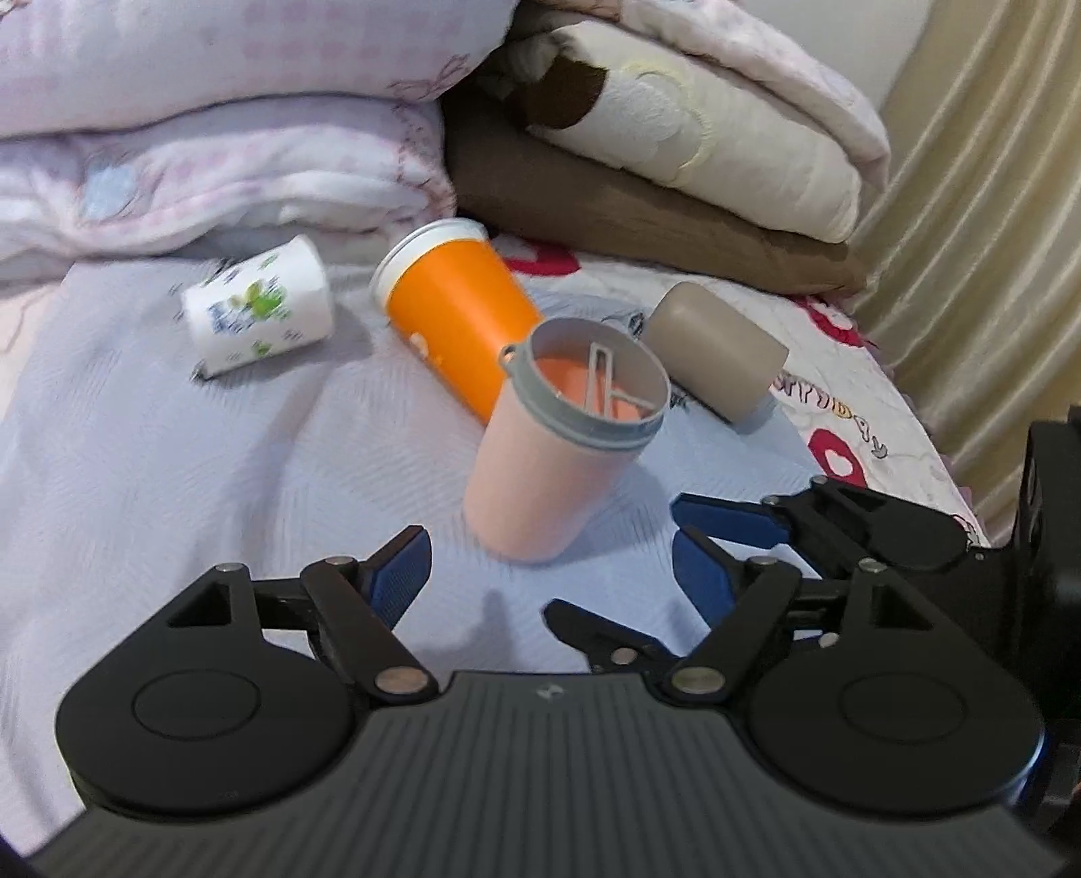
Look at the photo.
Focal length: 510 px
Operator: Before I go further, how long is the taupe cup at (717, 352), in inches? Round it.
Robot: My estimate is 4 inches.
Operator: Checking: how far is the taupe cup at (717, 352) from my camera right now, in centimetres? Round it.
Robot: Its depth is about 37 centimetres.
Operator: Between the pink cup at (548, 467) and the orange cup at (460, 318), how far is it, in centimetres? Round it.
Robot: My estimate is 13 centimetres.
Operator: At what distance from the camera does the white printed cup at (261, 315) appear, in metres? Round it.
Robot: That's 0.24 metres.
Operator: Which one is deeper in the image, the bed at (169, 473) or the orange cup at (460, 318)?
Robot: The farther one is the orange cup.
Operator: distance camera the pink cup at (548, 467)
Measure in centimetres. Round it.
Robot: I'd estimate 19 centimetres.
